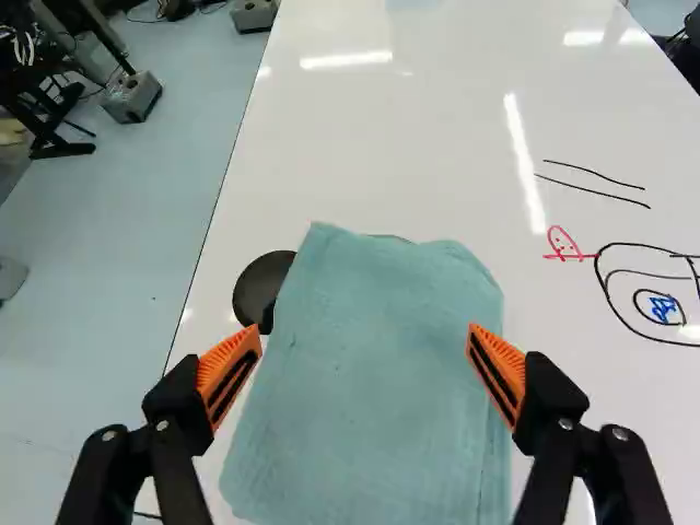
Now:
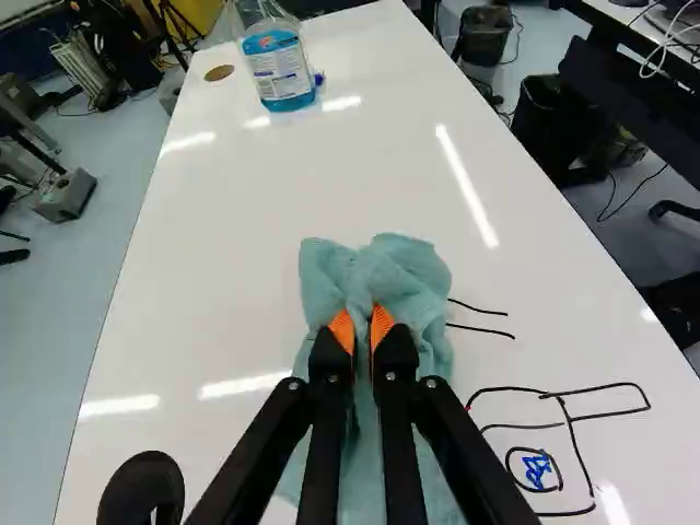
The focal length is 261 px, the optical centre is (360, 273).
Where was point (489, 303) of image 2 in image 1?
[627, 177]
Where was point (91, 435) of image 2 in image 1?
[227, 232]
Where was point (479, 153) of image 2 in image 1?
[622, 54]
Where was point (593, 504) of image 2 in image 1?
out of view
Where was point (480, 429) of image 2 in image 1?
[607, 273]
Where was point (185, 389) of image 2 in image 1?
[317, 207]
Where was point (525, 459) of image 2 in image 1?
[652, 299]
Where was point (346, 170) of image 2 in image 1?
[477, 50]
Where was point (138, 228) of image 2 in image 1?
[260, 80]
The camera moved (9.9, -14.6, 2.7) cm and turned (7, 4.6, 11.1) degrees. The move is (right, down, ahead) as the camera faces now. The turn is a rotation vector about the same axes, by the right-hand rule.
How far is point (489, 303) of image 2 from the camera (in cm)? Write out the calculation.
Same point in image 1: (627, 177)
Lens distortion: too large to triangulate
Estimated depth ≈ 26.9 cm
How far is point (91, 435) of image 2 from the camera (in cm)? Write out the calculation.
Same point in image 1: (227, 232)
Lens distortion: too large to triangulate
Estimated depth ≈ 25.5 cm
